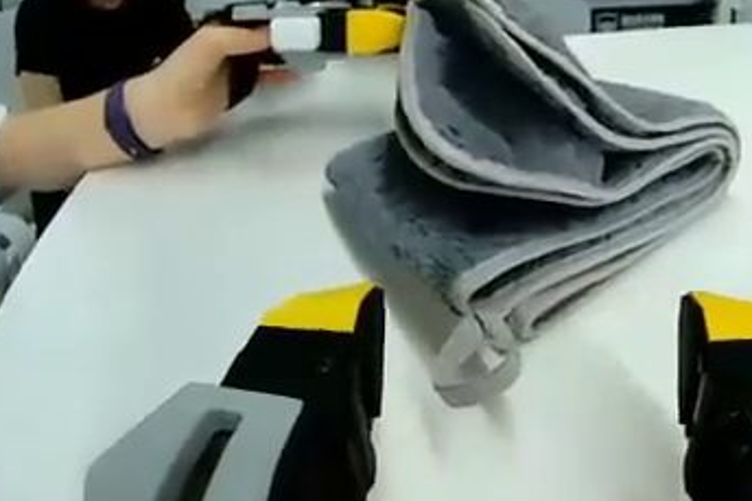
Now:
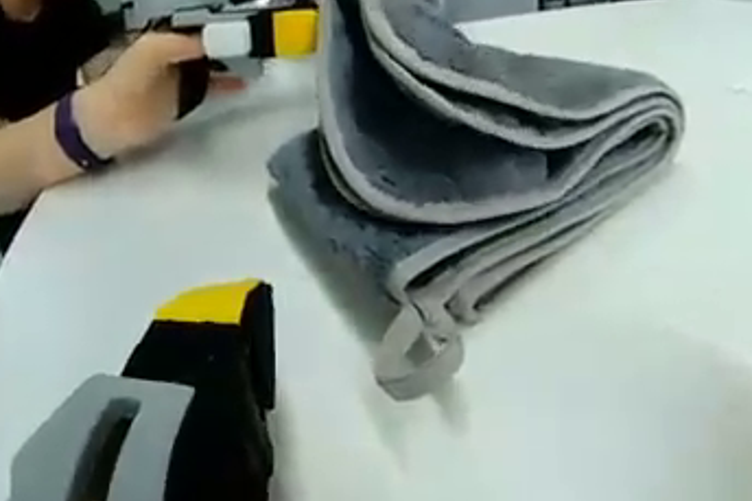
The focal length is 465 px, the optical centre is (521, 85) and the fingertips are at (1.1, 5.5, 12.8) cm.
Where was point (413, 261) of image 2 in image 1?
[478, 271]
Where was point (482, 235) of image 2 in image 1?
[545, 250]
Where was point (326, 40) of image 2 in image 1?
[413, 36]
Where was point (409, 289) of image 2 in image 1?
[472, 301]
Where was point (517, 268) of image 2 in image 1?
[574, 289]
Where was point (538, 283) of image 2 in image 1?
[592, 307]
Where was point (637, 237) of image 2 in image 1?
[688, 267]
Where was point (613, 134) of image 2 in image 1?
[671, 157]
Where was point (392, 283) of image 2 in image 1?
[455, 293]
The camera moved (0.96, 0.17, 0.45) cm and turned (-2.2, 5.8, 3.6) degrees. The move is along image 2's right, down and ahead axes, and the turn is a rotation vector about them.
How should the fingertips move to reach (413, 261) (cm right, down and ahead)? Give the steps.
Same point in image 1: (478, 271)
Lens distortion: too large to triangulate
Estimated depth ≈ 14.1 cm
Right of the camera ≈ -3.5 cm
Down from the camera ≈ 5.7 cm
Offset = (right, down, depth) - fingertips = (-3.5, 5.7, 14.1) - (1.1, 5.5, 12.8) = (-4.6, 0.2, 1.3) cm
Between the fingers? maybe
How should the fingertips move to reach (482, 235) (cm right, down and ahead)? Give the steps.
Same point in image 1: (545, 250)
Lens distortion: too large to triangulate
Estimated depth ≈ 16.1 cm
Right of the camera ≈ -1.4 cm
Down from the camera ≈ 5.4 cm
Offset = (right, down, depth) - fingertips = (-1.4, 5.4, 16.1) - (1.1, 5.5, 12.8) = (-2.5, -0.1, 3.3) cm
Between the fingers? no
